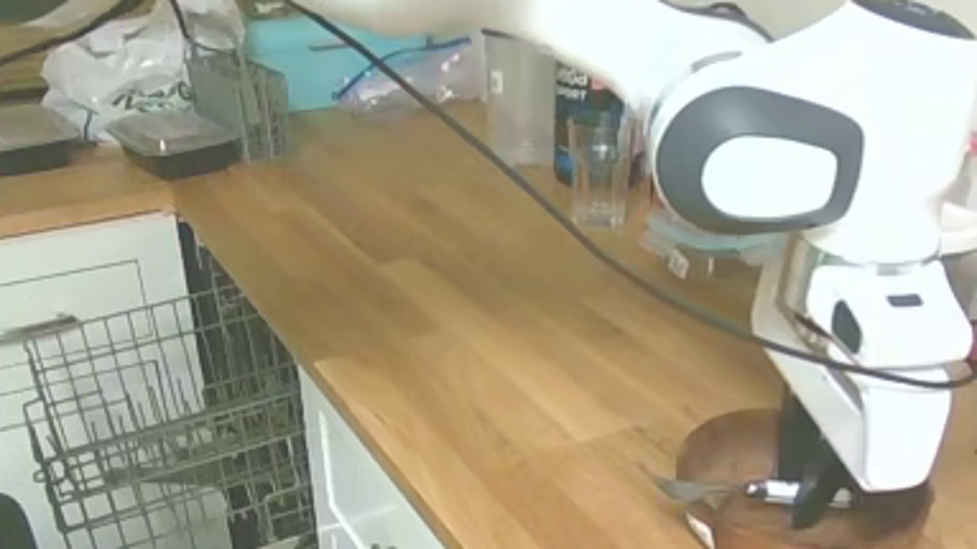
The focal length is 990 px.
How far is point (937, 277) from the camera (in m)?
0.568
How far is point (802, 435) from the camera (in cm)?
68.9
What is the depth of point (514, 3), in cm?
57.9
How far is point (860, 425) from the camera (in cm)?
57.5
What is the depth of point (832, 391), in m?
0.608
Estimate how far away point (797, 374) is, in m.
0.656
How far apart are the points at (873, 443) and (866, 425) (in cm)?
1.6
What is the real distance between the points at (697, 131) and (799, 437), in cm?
26.5
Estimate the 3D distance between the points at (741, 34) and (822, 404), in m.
0.230
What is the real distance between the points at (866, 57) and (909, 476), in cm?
23.2
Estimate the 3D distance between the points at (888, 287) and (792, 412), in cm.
14.8
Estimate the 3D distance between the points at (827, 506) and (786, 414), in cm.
6.8
